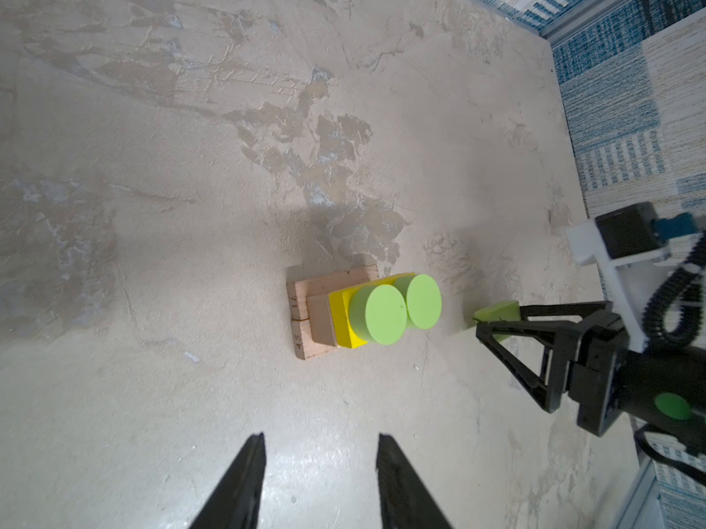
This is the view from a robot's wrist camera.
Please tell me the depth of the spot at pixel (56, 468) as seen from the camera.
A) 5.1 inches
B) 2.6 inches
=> A
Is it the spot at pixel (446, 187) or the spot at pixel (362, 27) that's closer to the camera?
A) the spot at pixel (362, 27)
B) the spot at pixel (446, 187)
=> A
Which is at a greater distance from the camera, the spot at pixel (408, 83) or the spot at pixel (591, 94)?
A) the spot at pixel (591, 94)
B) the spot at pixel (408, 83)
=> A
